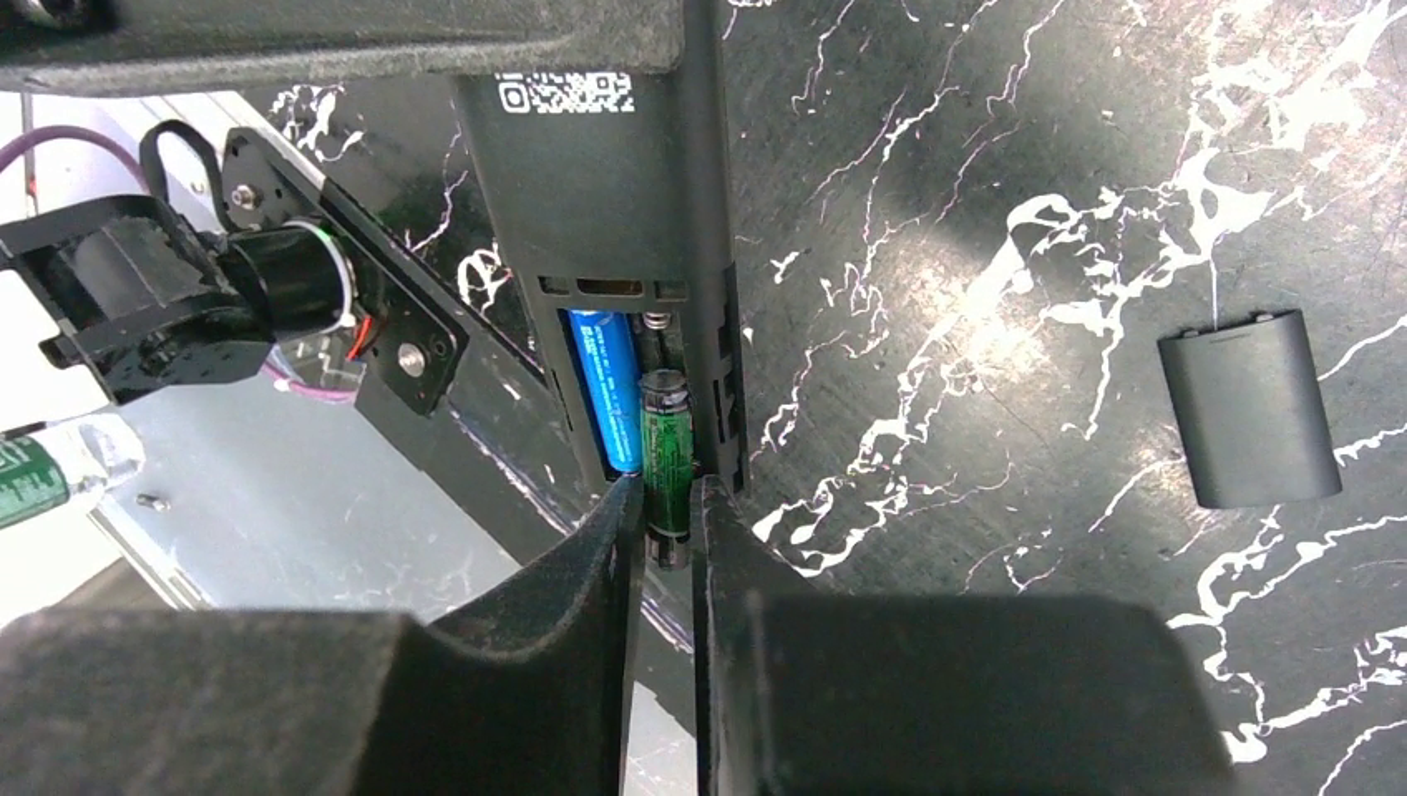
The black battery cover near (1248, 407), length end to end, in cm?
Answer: 6.4 centimeters.
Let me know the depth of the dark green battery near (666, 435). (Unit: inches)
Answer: 5.3 inches.
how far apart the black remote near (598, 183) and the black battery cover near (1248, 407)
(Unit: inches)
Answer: 9.3 inches.
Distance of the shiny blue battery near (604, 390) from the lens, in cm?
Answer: 13.3 centimeters.
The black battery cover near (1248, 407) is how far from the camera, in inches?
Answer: 9.2 inches.
